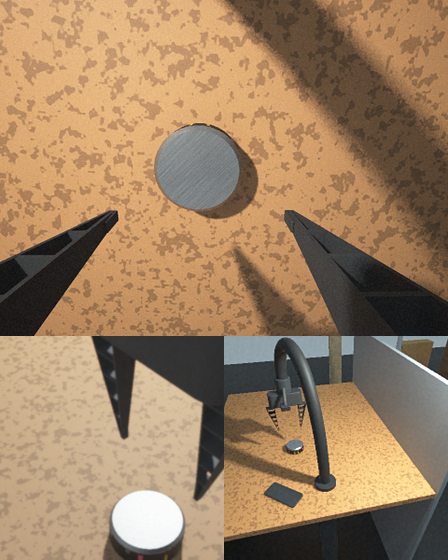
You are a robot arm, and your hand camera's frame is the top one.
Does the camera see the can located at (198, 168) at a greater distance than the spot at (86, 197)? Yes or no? no
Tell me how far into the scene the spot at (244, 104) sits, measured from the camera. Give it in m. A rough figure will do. 0.25 m
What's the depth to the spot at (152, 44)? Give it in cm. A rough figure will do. 24 cm
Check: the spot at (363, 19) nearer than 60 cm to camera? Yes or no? yes
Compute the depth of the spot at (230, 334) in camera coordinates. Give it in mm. 328 mm
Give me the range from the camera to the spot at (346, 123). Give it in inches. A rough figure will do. 10 in
